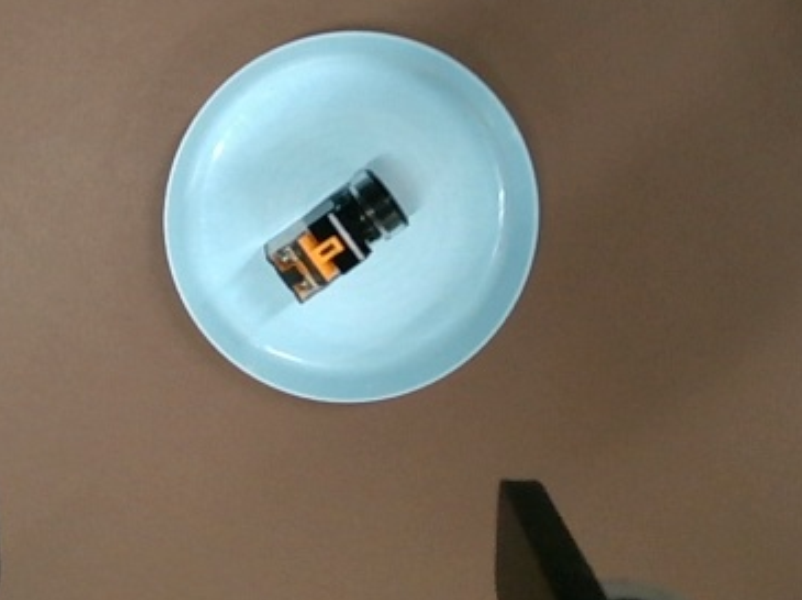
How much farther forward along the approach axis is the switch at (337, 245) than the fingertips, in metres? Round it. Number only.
0.24
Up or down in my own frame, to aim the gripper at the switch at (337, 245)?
up
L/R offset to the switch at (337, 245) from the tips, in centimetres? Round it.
right 3
